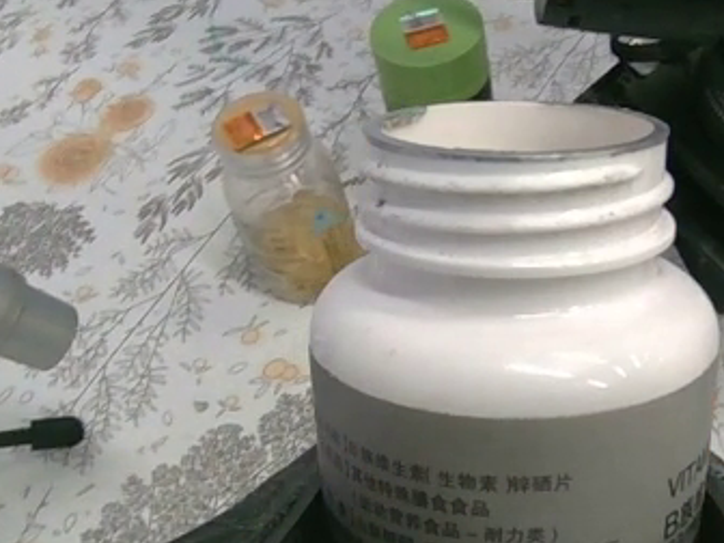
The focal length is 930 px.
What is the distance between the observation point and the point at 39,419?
45.5 centimetres

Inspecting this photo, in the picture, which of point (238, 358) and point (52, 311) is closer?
point (52, 311)

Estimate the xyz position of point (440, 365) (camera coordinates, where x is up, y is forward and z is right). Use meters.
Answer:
(-0.009, 0.092, 0.008)

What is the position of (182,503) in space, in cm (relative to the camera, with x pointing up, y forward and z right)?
(-10.0, 41.0, -7.6)

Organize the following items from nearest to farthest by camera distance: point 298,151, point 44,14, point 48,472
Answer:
1. point 298,151
2. point 48,472
3. point 44,14

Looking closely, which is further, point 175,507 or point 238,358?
point 238,358

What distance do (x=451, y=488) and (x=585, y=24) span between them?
19.4cm

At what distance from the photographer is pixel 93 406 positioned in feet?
1.488

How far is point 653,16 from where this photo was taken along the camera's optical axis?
0.249 meters

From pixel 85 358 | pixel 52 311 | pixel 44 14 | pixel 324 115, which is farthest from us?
pixel 44 14

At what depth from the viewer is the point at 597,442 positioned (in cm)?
9.1

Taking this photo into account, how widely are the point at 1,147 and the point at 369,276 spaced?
0.527 m

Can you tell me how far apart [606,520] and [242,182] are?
329 mm

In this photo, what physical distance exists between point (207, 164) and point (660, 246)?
46.3 centimetres

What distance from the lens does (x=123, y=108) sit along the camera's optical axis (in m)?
0.584

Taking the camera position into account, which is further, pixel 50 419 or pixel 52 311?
pixel 50 419

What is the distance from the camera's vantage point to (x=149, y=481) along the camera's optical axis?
0.421 meters

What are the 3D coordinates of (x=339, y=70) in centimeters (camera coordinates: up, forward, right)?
(11.8, 56.8, -1.0)

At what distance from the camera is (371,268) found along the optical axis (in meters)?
0.102

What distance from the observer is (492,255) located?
0.298 ft

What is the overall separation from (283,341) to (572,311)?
1.202ft

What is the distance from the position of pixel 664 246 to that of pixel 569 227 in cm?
1.3

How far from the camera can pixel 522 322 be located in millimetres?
92
